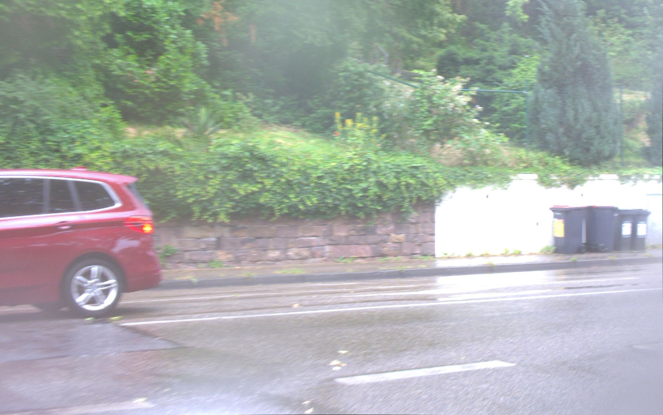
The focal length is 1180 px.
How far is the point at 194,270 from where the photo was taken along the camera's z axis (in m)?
21.2

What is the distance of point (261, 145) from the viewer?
2176 cm

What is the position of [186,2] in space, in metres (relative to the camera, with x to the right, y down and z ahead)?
(-3.11, -4.33, 25.74)

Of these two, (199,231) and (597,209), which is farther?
(597,209)

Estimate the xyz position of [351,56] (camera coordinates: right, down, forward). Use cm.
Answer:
(53, -346, 2808)

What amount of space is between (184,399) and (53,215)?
4837 millimetres

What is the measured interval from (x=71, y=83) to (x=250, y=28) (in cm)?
501

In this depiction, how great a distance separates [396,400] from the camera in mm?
7904

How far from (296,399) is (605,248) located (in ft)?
61.0

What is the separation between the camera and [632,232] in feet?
85.4

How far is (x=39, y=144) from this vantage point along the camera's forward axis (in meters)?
19.7

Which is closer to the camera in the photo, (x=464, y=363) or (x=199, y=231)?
(x=464, y=363)

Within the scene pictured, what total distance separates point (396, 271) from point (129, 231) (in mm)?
9082

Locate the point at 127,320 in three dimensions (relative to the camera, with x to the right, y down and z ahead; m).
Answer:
(-2.09, 1.20, 12.25)

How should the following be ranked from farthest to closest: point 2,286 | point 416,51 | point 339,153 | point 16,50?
1. point 416,51
2. point 339,153
3. point 16,50
4. point 2,286

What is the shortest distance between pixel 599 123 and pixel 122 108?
10632mm

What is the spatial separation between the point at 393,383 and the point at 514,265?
14.1m

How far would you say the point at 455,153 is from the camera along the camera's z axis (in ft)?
81.9

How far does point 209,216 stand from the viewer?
21482 mm

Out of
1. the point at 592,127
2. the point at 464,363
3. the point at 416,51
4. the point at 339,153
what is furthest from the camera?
the point at 416,51

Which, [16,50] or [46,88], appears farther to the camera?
[16,50]

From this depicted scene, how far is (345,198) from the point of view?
22689 mm

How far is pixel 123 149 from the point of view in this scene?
20359 mm
